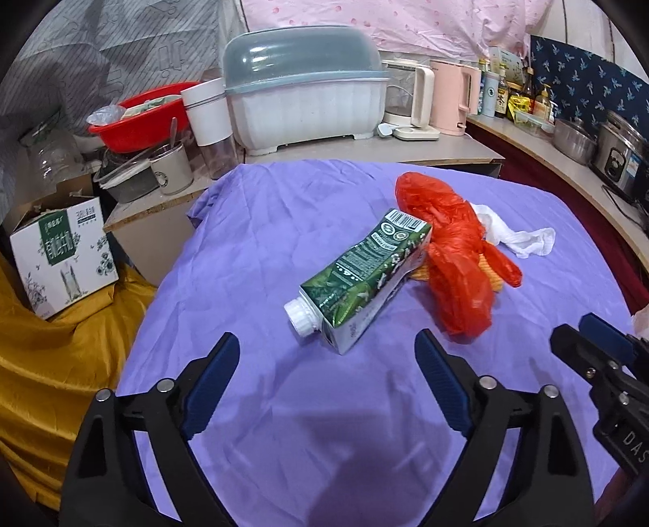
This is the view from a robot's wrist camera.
The picture puts the point at (193, 80) at a depth of 48 cm.
The camera depth at the point at (446, 290) is 17 cm.
The real-world distance between the point at (446, 290) and the point at (193, 80) is approximately 76 cm.
Looking at the point at (241, 421) and the point at (482, 416), the one further back is the point at (241, 421).
Along the depth axis, the point at (405, 115) lies beyond the point at (346, 363) by 40 cm.
The range from the camera to the point at (508, 138) is 52 cm.
